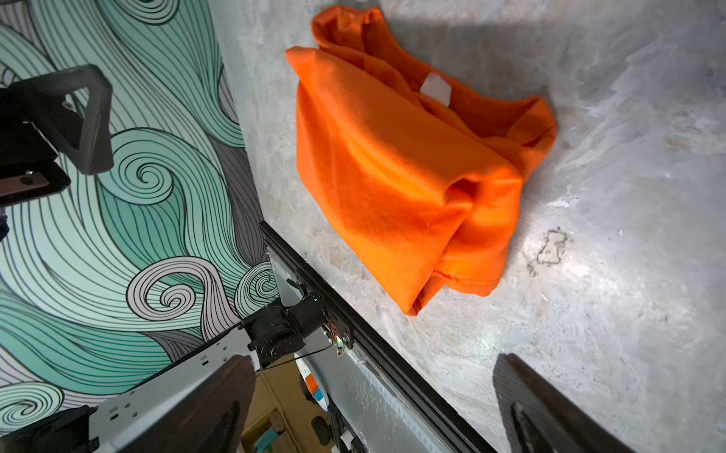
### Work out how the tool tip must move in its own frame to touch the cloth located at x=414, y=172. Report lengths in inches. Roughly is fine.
right by 1 inch, up by 2 inches, forward by 3 inches

